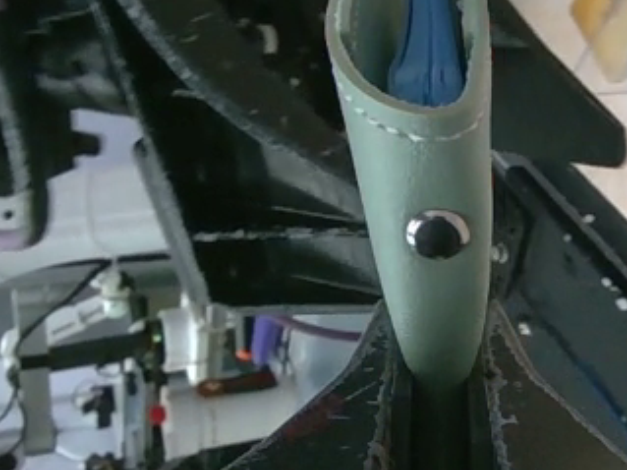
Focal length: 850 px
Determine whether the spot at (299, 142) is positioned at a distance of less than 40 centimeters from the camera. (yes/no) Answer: Yes.
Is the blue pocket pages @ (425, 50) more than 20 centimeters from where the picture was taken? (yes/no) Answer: No.
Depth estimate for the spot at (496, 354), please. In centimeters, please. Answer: About 10.9 centimeters.
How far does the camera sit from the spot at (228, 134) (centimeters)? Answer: About 22.0 centimeters.
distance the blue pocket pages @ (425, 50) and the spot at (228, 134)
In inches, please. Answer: About 5.1 inches.
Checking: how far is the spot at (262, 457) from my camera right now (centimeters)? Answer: About 8.3 centimeters.
